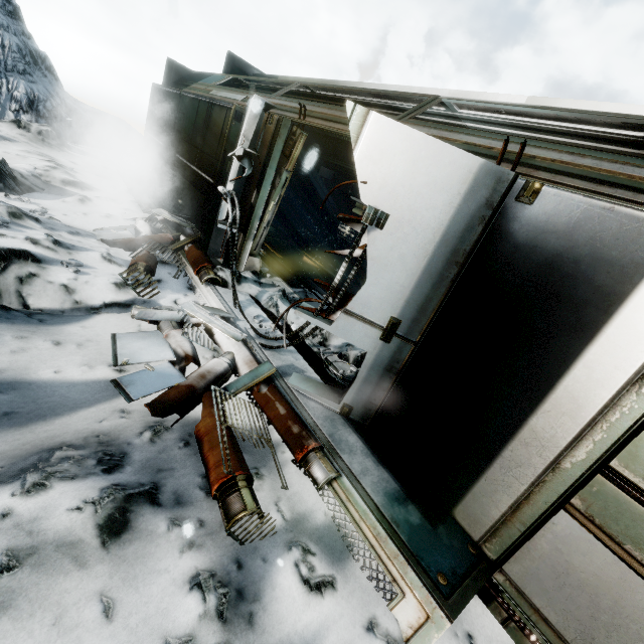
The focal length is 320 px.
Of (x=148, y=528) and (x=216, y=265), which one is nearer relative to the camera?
(x=148, y=528)

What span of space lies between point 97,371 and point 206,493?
1.81 meters

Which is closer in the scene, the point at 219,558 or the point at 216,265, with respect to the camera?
the point at 219,558

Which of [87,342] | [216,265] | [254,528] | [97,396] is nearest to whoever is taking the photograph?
[254,528]

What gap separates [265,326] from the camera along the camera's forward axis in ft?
15.1

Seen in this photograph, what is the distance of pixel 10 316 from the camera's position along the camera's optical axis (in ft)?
11.0

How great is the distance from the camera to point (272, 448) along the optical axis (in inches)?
122

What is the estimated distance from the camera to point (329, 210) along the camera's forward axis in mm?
16766

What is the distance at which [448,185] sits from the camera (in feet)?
8.57

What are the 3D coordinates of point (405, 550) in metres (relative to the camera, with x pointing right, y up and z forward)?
(0.61, -1.69, 2.38)

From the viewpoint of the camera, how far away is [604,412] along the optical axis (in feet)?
7.00

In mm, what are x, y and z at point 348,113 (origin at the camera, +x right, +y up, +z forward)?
(215, 1687, 2602)

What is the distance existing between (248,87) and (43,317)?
9.16 metres

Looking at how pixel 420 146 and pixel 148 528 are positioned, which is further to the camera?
pixel 420 146

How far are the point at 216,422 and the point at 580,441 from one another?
2.68 meters

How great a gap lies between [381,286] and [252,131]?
3.28 metres

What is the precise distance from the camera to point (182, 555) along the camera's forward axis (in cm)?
187

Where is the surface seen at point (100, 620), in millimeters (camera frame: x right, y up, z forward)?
(-1023, -1375, 1484)

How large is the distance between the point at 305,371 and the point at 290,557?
2.08 metres

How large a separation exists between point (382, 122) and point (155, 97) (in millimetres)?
11223

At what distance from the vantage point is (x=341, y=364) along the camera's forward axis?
178 inches

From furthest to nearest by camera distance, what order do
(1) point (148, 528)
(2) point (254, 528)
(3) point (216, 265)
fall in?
(3) point (216, 265), (2) point (254, 528), (1) point (148, 528)

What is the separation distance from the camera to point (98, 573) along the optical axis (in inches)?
63.7
